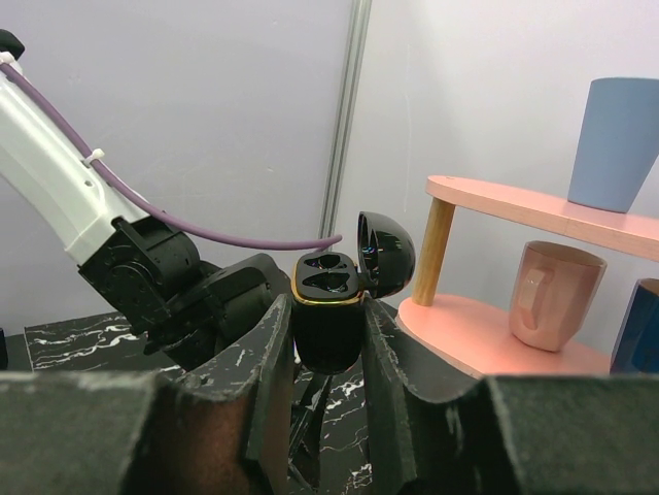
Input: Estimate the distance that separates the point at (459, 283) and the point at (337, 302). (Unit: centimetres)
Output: 76.3 cm
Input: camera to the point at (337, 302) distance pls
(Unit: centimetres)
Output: 12.3 cm
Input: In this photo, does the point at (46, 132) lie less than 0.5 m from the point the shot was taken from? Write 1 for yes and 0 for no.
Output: 1
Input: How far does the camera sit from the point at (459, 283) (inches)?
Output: 33.0 in
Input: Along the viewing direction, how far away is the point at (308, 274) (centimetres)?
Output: 13.5 cm
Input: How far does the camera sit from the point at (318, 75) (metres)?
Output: 0.938 m
